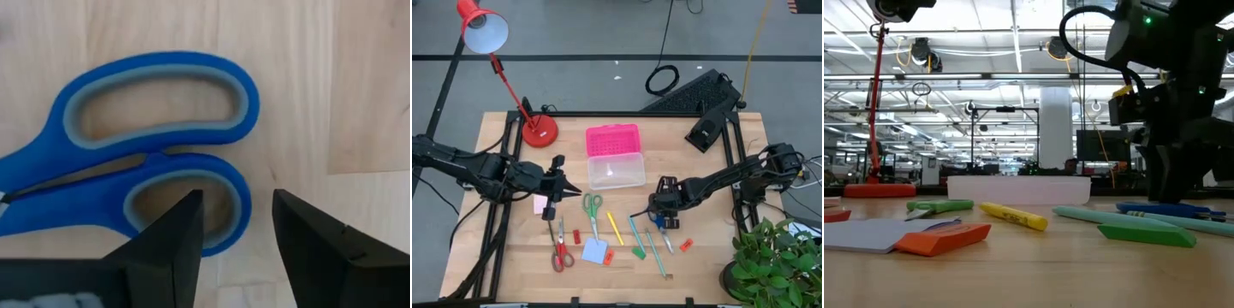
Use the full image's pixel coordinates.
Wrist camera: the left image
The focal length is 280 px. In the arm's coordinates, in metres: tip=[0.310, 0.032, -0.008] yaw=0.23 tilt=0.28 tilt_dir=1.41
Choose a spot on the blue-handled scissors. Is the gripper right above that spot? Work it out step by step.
Blue-handled scissors: at (95, 154)
Spot straight below the gripper: (237, 199)
Error right in the image ≈ -0.050 m
Error up in the image ≈ 0.018 m
Image right, in the arm's axes = (cos(yaw), sin(yaw)) = (cos(0.23), sin(0.23)) = (0.974, 0.228)
Image up, in the arm's axes = (-sin(yaw), cos(yaw)) = (-0.228, 0.974)
Move = error right × image right + error up × image up = -0.050 × (0.974, 0.228) + 0.018 × (-0.228, 0.974) = (-0.053, 0.006) m
New position = tip + move = (0.310, 0.032) + (-0.053, 0.006) = (0.257, 0.038) m
Distance to move = √((-0.053)² + 0.006²) = 0.053 m
Lined up (within 0.02 m)? 0.053 ≥ 0.02, so no
